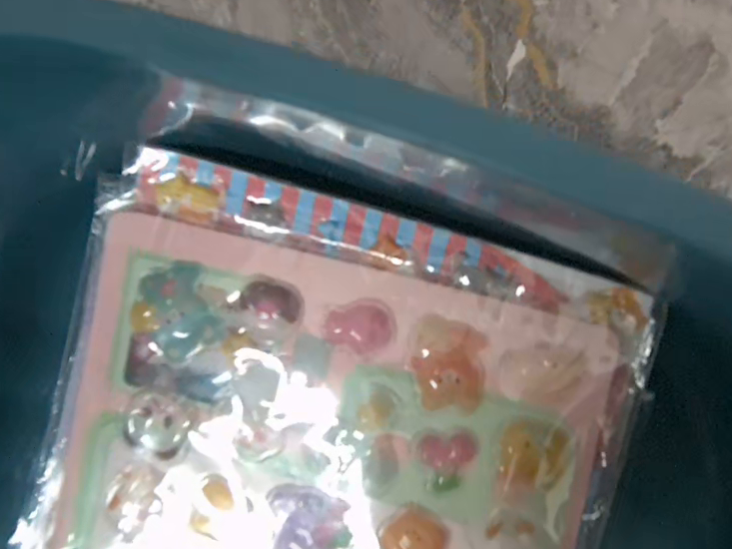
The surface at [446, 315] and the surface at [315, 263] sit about 23 millimetres from each other.
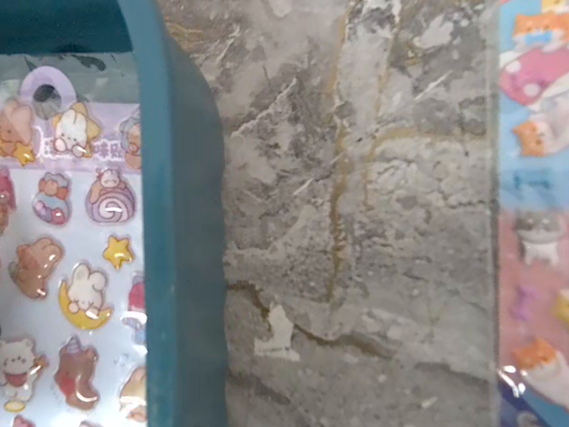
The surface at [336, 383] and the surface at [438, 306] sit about 31 millimetres from each other.
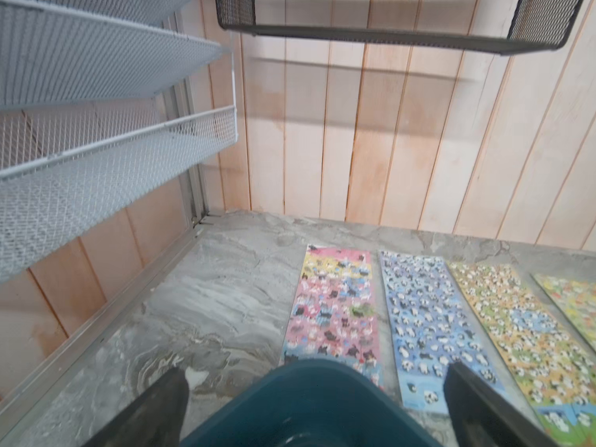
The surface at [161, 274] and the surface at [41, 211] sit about 208 millimetres from each other.
